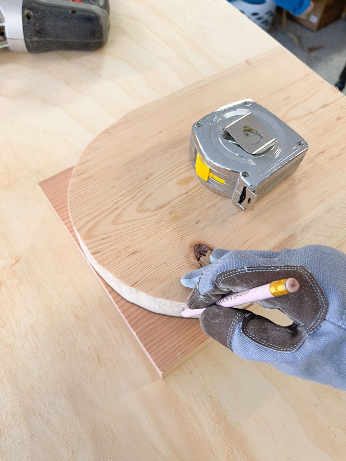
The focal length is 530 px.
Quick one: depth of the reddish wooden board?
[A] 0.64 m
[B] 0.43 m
B
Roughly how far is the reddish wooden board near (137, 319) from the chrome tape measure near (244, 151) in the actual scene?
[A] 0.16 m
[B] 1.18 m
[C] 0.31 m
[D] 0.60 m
A
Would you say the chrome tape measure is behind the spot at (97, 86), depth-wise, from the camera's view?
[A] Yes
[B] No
B
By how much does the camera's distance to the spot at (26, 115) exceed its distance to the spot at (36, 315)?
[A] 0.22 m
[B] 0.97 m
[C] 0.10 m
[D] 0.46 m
C
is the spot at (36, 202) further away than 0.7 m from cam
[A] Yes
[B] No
B
